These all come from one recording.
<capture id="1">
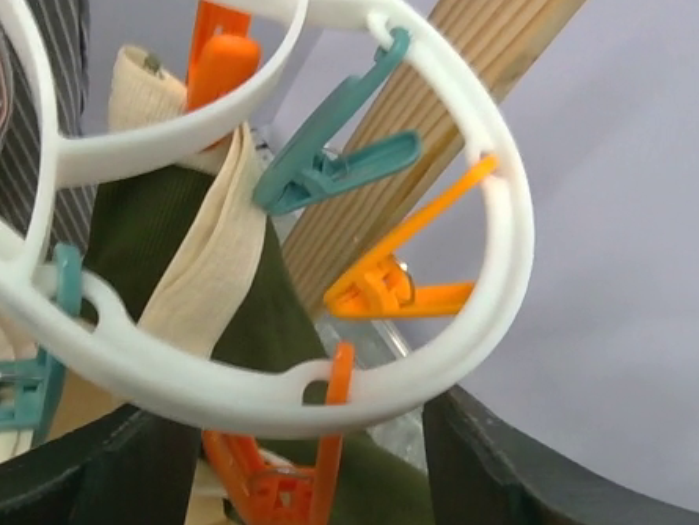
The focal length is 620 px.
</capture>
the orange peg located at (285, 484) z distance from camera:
13.5 cm
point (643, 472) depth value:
65.4 cm
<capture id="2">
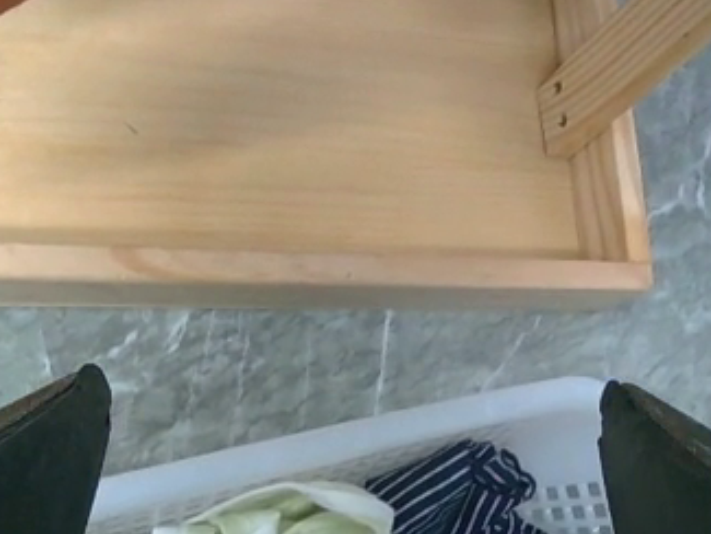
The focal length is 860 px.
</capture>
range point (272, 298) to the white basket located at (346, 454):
11.5 cm
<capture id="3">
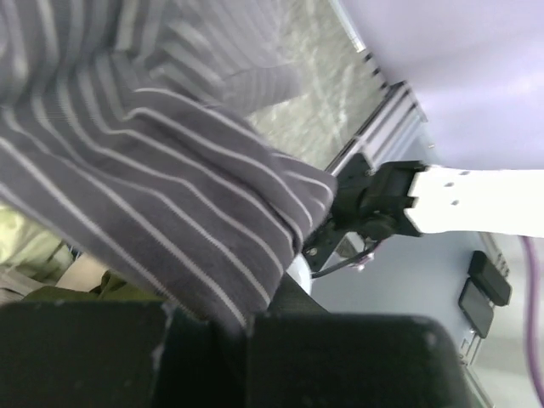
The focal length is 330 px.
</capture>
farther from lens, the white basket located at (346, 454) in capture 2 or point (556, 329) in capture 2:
Point (556, 329) in capture 2
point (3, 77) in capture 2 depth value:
43.3 cm
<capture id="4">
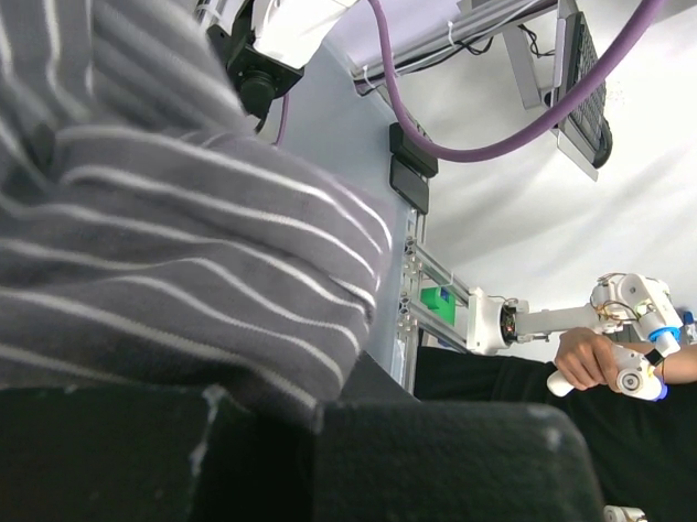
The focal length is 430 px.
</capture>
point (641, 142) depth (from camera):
107.8 cm
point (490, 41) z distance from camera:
69.1 cm
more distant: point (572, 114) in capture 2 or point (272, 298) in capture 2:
Point (572, 114) in capture 2
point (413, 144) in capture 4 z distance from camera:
88.6 cm
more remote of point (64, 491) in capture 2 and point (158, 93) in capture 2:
Point (158, 93) in capture 2
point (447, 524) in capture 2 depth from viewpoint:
38.5 cm
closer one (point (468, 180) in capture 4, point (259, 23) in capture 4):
Point (259, 23) in capture 4
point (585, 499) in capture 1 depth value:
7.3 cm
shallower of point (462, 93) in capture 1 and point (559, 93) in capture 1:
Point (462, 93) in capture 1
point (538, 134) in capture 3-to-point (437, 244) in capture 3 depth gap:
12.5 cm
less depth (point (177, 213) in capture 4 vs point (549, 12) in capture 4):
Point (177, 213) in capture 4
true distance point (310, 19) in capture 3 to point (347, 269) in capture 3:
38.2 cm
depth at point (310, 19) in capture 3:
49.2 cm
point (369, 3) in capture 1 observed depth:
16.8 cm
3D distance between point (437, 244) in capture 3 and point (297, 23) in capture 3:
48.7 cm
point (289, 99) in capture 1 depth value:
83.0 cm
